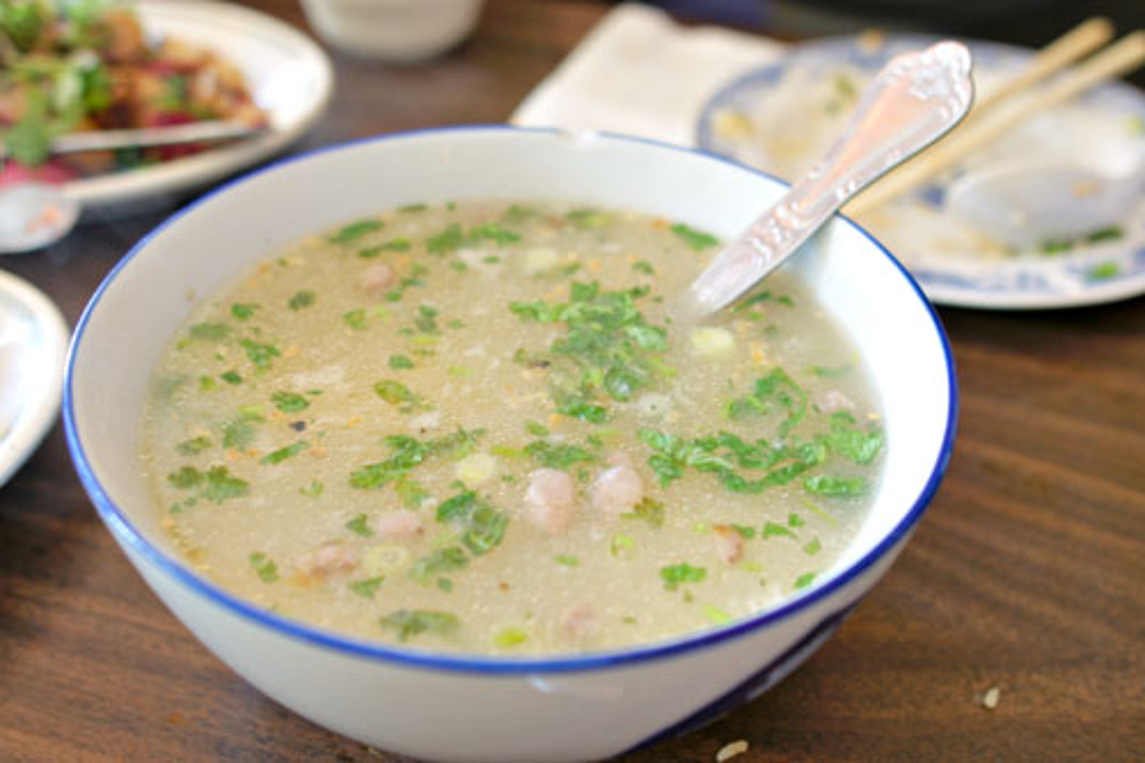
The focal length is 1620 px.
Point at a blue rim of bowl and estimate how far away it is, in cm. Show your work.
Location: (468, 661)
Edges: (69, 447), (921, 509)
Size in pixels = sqrt((921 - 69)^2 + (509 - 447)^2) = 854 px
Physical size: about 19.1 cm
Distance from the camera = focal length * physical size / size in pixels = 1620 * 19.1 / 854 = 36.2 cm
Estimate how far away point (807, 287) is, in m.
0.50
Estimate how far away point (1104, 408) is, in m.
0.53
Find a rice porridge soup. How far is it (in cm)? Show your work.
Location: (507, 436)
Edges: (149, 422), (878, 443)
Size in pixels = sqrt((878 - 149)^2 + (443 - 422)^2) = 729 px
Physical size: about 19.8 cm
Distance from the camera = focal length * physical size / size in pixels = 1620 * 19.8 / 729 = 44.0 cm
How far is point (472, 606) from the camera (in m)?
0.39
